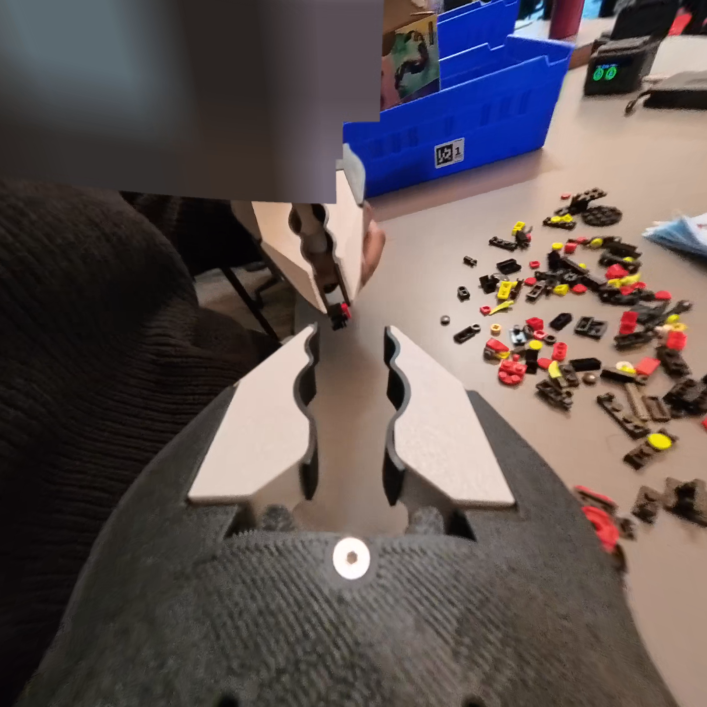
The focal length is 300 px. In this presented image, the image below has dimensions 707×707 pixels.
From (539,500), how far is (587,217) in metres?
0.344

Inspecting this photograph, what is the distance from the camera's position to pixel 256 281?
1.723m

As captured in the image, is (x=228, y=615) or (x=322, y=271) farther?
(x=322, y=271)

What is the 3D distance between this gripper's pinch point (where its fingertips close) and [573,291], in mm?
207

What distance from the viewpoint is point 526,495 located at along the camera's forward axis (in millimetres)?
64

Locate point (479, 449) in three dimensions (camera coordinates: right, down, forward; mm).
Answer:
(31, 24, 74)

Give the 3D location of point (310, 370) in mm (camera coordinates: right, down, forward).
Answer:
(-15, 6, 104)

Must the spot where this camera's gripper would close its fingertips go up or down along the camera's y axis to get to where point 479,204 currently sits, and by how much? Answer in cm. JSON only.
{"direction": "up", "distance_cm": 17.3}

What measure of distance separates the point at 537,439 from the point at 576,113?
57.0 cm

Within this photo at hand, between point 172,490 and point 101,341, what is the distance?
14.8cm

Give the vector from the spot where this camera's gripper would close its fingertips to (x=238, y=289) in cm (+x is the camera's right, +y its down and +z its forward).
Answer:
(-38.4, -19.9, 84.0)

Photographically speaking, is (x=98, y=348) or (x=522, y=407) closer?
(x=98, y=348)

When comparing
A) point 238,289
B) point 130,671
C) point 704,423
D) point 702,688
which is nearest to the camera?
point 130,671

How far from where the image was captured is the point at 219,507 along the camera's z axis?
6.1cm

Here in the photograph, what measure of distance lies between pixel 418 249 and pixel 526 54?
375 millimetres

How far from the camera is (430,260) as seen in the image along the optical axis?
0.325 meters

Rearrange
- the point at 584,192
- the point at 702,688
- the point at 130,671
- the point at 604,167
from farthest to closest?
the point at 604,167, the point at 584,192, the point at 702,688, the point at 130,671

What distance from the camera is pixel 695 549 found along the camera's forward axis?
0.134 meters

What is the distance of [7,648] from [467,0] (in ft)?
4.227

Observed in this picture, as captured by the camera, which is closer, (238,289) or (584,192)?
(584,192)

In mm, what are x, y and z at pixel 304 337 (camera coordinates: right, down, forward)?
(-20, -7, 120)

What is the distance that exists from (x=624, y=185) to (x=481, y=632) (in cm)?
44.7

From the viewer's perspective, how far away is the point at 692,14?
160.8 cm

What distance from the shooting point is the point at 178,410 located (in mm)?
174

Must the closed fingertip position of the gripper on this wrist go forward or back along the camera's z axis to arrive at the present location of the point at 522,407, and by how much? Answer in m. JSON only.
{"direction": "forward", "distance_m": 0.043}

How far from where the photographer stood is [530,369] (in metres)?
0.209

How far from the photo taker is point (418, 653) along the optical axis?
40 mm
